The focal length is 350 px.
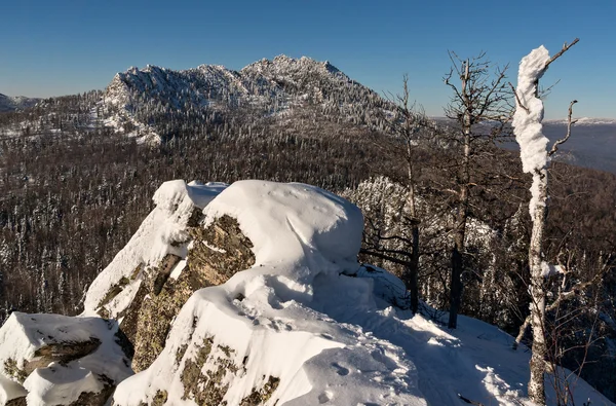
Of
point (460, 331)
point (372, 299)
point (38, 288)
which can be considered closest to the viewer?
point (372, 299)

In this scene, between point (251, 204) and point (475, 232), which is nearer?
point (251, 204)

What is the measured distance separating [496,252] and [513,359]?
346 cm

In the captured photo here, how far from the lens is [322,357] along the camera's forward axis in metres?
5.53

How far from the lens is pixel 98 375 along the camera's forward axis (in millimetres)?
12445

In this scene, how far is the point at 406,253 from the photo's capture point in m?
11.8

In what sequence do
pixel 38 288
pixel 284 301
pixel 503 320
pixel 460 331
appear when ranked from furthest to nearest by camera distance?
pixel 38 288 > pixel 503 320 > pixel 460 331 > pixel 284 301

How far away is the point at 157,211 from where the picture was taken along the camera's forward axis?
14883mm

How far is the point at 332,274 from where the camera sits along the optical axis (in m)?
9.49

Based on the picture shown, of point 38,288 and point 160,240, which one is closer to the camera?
point 160,240

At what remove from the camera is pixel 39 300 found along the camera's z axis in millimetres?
70750

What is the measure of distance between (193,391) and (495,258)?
14.3 metres

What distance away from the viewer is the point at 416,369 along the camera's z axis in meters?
5.93

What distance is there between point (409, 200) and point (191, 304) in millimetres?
8005

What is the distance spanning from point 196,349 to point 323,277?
11.8 feet

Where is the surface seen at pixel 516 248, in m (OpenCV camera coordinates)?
(10.31, 2.23, 17.42)

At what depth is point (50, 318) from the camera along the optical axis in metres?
13.2

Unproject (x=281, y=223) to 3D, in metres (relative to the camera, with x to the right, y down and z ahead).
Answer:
(-0.73, 0.57, 9.88)

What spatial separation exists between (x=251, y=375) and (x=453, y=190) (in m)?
8.53

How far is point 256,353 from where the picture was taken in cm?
646

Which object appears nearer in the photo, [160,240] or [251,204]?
[251,204]

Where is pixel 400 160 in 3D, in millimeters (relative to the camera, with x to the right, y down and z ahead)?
(3186, -1444, 12102)

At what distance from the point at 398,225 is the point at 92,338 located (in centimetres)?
1217
